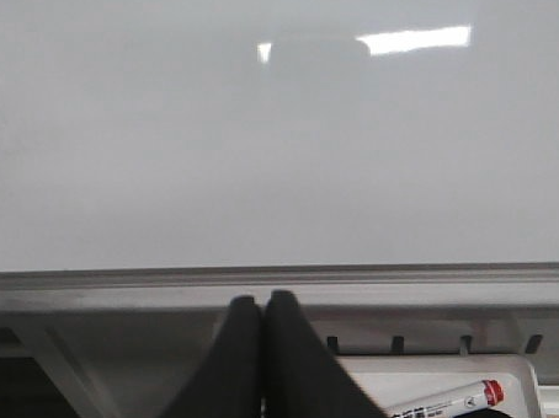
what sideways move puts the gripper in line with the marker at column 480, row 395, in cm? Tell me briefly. Around 13.3 cm right.
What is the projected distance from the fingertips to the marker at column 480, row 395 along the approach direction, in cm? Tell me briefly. 19.8 cm from the fingertips.
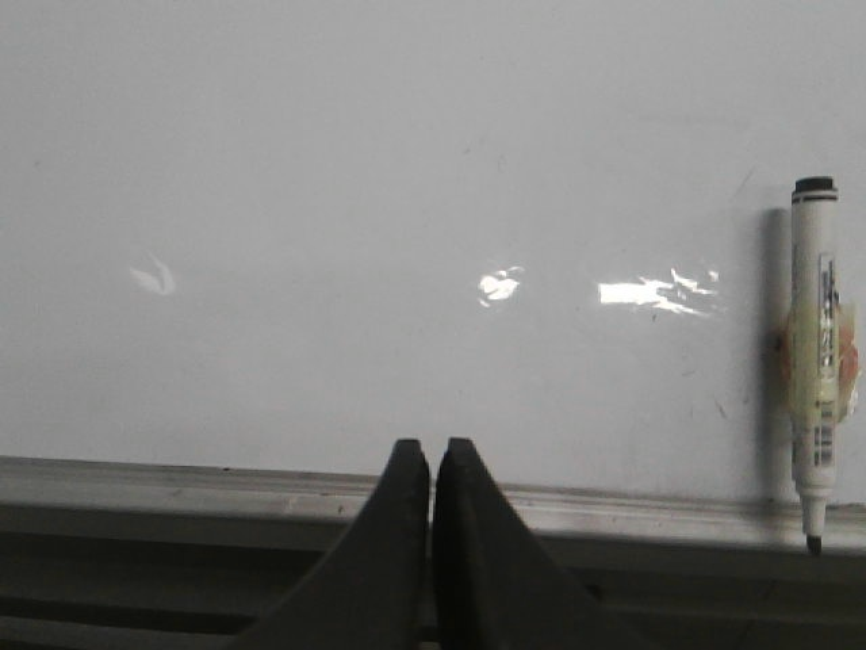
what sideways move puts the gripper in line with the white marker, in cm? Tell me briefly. Around 14.8 cm right.
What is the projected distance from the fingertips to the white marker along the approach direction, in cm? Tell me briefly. 13.8 cm from the fingertips.
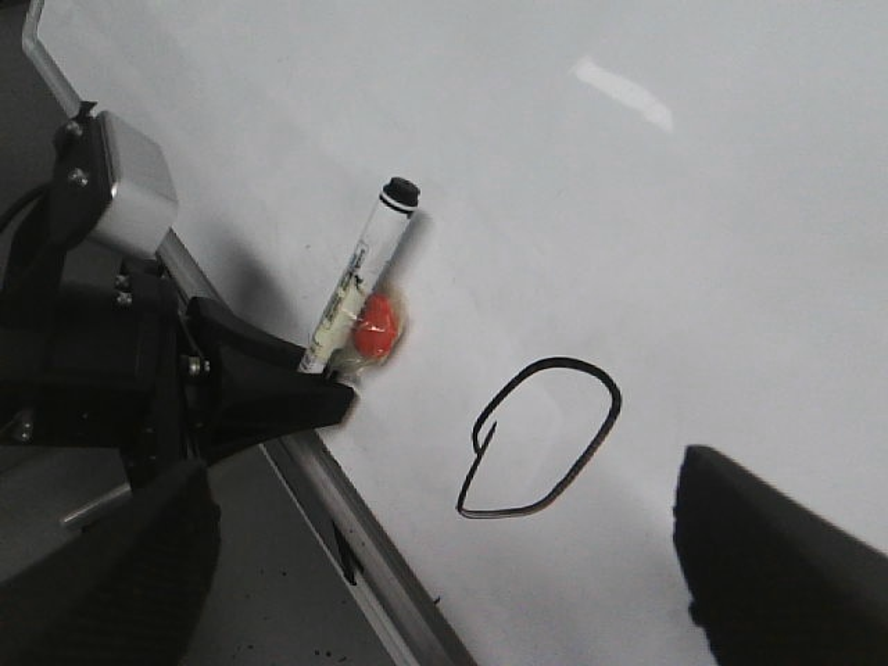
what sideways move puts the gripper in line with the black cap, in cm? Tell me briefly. Around 1.8 cm left.
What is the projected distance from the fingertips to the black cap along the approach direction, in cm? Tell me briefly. 17.0 cm from the fingertips.
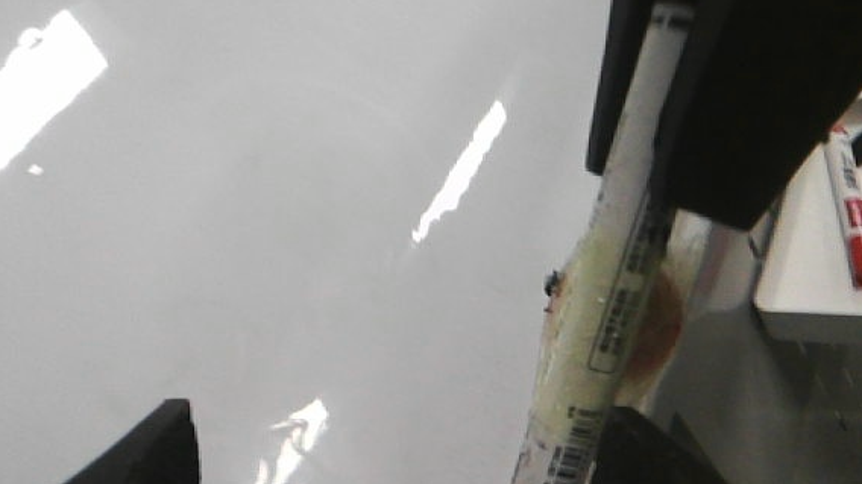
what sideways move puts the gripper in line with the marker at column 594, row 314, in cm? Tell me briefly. Around 4.0 cm right.
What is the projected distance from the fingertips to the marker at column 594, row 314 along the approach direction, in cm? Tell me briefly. 3.5 cm from the fingertips.
